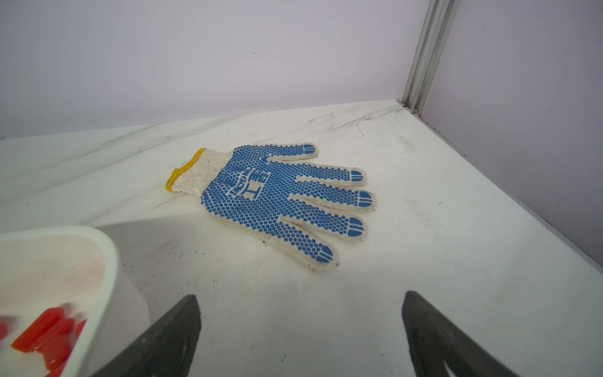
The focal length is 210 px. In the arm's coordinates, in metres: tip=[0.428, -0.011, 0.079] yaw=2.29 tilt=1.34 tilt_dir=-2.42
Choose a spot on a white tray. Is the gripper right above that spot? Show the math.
White tray: at (107, 254)
Going straight down, the gripper lands at: (300, 348)
Offset right in the picture ≈ -0.099 m
Offset up in the picture ≈ 0.020 m
Picture right, in the arm's axes = (cos(yaw), sin(yaw)) = (cos(2.29), sin(2.29)) = (-0.659, 0.752)
Picture up, in the arm's axes = (-sin(yaw), cos(yaw)) = (-0.752, -0.659)
Move = offset right × picture right + offset up × picture up = -0.099 × (-0.659, 0.752) + 0.020 × (-0.752, -0.659) = (0.050, -0.088) m
Goal = tip + move = (0.428, -0.011) + (0.050, -0.088) = (0.478, -0.099) m
Length of the move = √(0.050² + (-0.088)²) = 0.101 m
Lined up (within 0.02 m)? 0.101 ≥ 0.02, so no
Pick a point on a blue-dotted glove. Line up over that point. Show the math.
Blue-dotted glove: at (277, 198)
Going straight down, the gripper lands at: (300, 348)
Offset right in the picture ≈ -0.024 m
Offset up in the picture ≈ 0.120 m
Picture right, in the arm's axes = (cos(yaw), sin(yaw)) = (cos(2.29), sin(2.29)) = (-0.659, 0.752)
Picture up, in the arm's axes = (-sin(yaw), cos(yaw)) = (-0.752, -0.659)
Move = offset right × picture right + offset up × picture up = -0.024 × (-0.659, 0.752) + 0.120 × (-0.752, -0.659) = (-0.074, -0.097) m
Goal = tip + move = (0.428, -0.011) + (-0.074, -0.097) = (0.354, -0.108) m
Length of the move = √((-0.074)² + (-0.097)²) = 0.122 m
Lined up already (within 0.02 m)? 0.122 ≥ 0.02, so no
